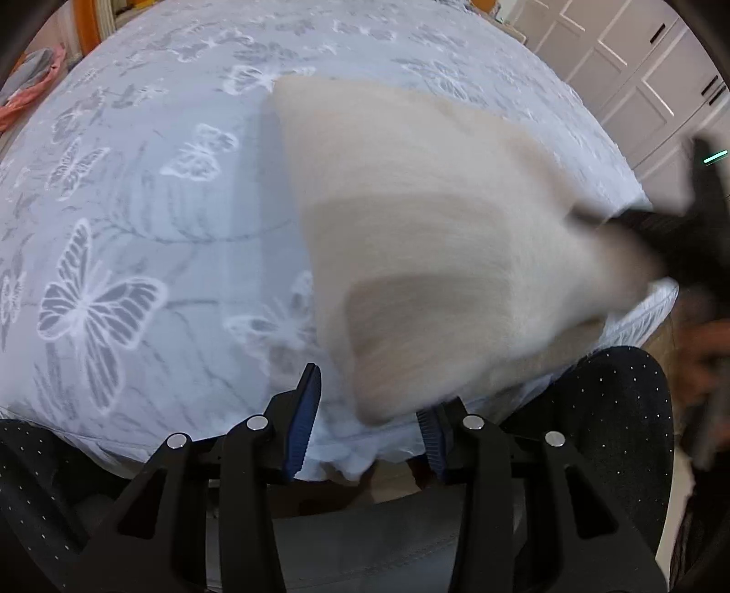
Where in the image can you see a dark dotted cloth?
[607,411]

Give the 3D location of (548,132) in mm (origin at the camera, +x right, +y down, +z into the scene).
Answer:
(331, -296, 358)

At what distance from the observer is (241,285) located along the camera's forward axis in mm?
165

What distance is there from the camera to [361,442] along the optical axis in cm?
16.9

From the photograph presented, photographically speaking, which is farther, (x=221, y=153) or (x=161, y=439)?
(x=221, y=153)

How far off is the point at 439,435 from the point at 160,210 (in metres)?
0.227

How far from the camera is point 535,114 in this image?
0.372 m

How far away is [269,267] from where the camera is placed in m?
0.172

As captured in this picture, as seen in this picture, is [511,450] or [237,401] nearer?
[511,450]

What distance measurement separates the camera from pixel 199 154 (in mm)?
186

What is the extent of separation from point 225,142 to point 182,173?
0.155ft

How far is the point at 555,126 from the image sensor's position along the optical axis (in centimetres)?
38.5

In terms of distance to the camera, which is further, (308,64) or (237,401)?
(308,64)

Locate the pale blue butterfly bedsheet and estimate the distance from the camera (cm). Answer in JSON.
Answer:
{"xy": [137, 219], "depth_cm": 15.9}

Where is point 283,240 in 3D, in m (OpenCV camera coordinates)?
(-0.054, -0.037, 0.179)

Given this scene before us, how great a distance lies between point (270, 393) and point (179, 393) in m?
0.063

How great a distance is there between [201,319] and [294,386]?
0.237 ft

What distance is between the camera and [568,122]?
1.409 feet

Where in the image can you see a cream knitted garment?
[424,219]

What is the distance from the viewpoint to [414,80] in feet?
0.990
